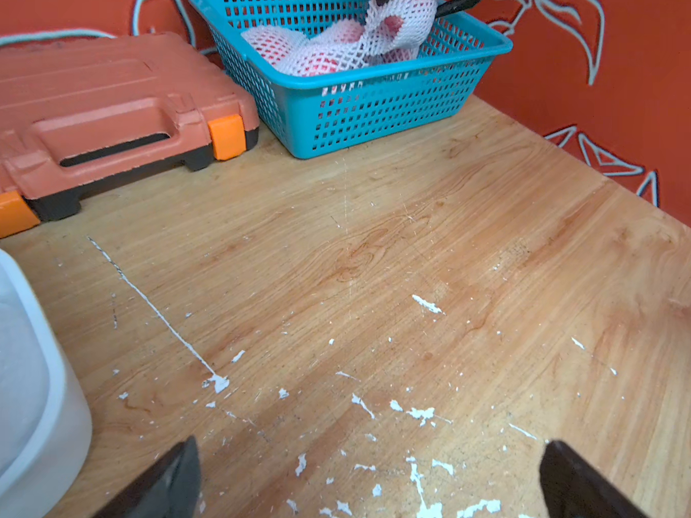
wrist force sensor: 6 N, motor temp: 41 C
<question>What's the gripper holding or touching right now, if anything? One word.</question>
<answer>Nothing</answer>
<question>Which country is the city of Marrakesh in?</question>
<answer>Marrakesh is in Morocco.</answer>
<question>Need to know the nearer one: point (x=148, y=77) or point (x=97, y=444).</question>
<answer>Point (x=97, y=444)</answer>
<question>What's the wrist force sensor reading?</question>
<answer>6 N</answer>
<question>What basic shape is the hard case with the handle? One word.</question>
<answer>Rectangular</answer>
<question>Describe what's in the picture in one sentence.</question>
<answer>A scuffed wood-look tabletop with a reddish tool case, a teal plastic basket holding white netted items, and part of a white container, against a red backdrop with pale line drawings.</answer>
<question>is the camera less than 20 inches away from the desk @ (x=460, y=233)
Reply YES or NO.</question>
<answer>YES</answer>
